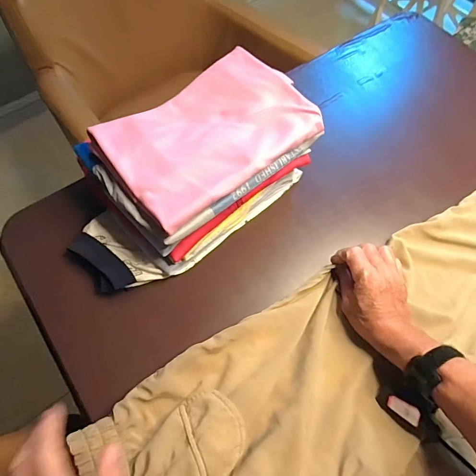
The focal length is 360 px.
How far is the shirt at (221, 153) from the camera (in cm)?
50.8
